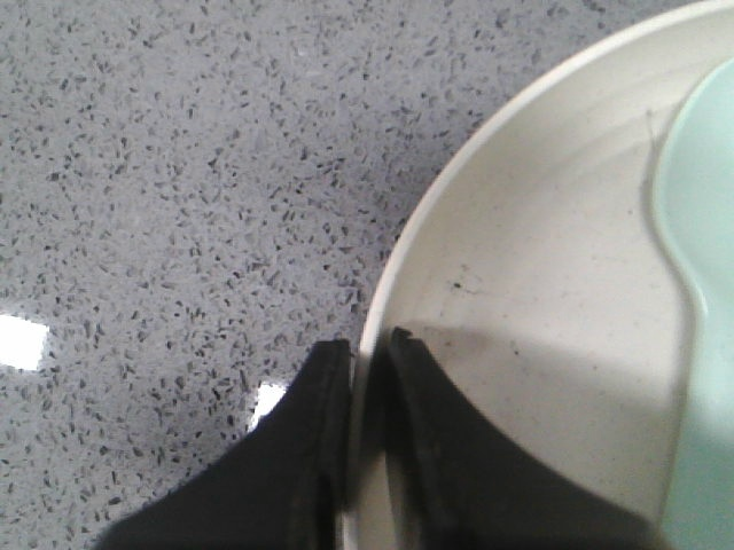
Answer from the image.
Along the camera's viewing axis, the spot at pixel (510, 183) is 14 centimeters out.
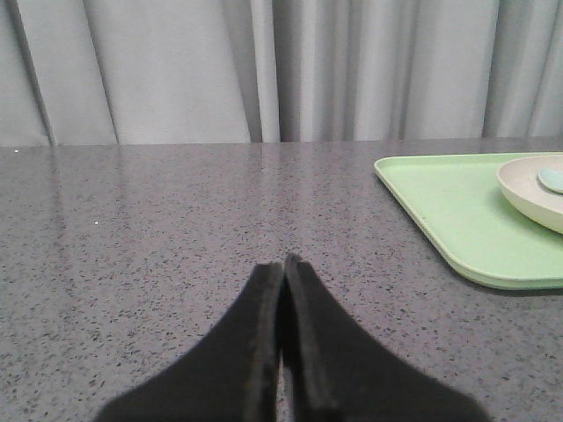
Along the camera's viewing axis, the spot at pixel (547, 284) is 27 centimeters out.
